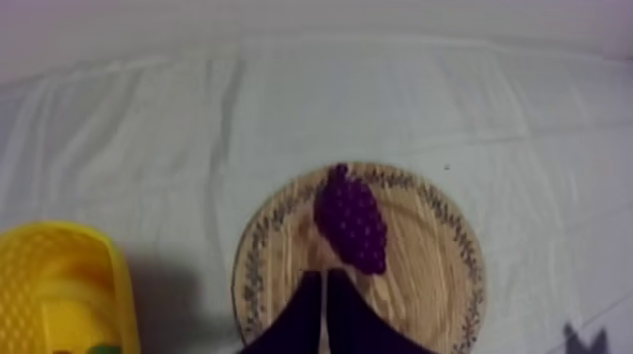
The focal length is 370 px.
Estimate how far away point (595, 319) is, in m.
0.44
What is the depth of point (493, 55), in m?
0.67
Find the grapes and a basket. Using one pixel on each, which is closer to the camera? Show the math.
Grapes: pixel (351, 221), depth ~ 45.5 cm
Basket: pixel (53, 288), depth ~ 37.2 cm
Depths: 37.2 < 45.5
Closer to the camera: basket
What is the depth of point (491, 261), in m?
0.47
